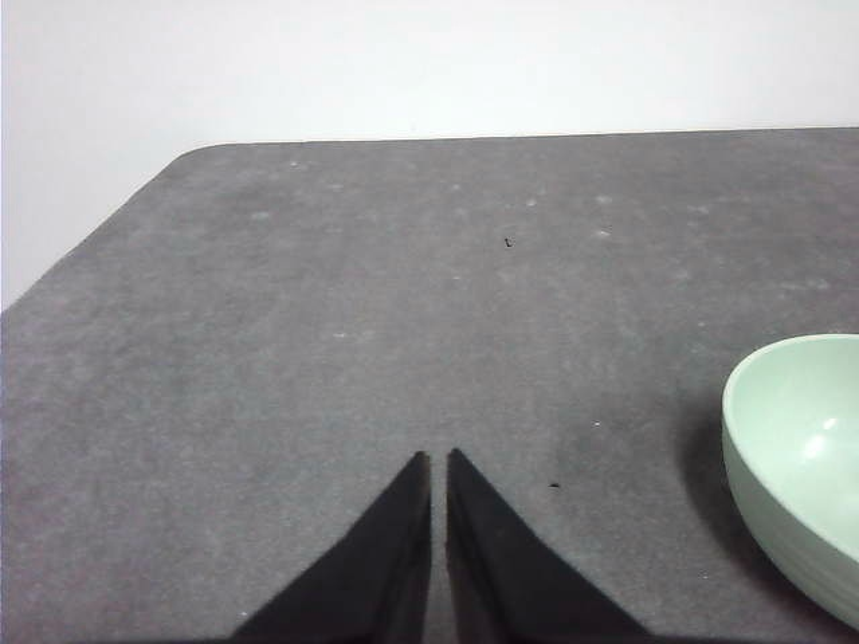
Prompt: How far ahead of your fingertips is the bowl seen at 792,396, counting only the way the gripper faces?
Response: 130 mm

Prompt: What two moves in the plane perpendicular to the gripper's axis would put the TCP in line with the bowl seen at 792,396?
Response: 150 mm right and 51 mm down

